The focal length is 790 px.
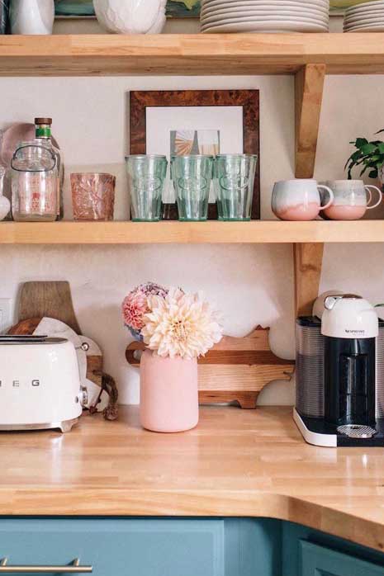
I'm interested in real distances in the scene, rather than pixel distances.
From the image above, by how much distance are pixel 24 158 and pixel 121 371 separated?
2.02 feet

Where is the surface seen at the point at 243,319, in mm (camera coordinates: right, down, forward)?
(135, 84, 2079)

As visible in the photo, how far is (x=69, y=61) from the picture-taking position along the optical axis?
1.82 m

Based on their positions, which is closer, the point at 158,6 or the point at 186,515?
the point at 186,515

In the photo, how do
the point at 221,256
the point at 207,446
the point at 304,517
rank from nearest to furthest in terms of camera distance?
the point at 304,517 < the point at 207,446 < the point at 221,256

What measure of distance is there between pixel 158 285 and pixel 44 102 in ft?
1.88

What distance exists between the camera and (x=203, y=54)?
1.72 m

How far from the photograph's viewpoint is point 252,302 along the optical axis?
2077 mm

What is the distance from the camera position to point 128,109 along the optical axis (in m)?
2.03

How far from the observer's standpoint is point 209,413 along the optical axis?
2016 mm

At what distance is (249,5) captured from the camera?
169 cm

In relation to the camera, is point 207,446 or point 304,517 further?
point 207,446

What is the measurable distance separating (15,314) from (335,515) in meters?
1.05

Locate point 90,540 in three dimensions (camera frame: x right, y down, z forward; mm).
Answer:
(-188, 466, 1457)

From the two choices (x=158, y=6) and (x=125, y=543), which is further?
(x=158, y=6)

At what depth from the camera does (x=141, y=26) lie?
1749 millimetres

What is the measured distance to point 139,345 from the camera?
6.66ft

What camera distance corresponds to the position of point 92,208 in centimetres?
187

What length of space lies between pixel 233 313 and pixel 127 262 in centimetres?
31

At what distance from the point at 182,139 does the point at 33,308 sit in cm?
59

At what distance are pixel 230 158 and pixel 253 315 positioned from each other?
1.57 feet

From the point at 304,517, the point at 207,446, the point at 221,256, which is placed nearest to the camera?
the point at 304,517

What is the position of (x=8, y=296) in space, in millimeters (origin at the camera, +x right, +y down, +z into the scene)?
(-486, 23, 2071)
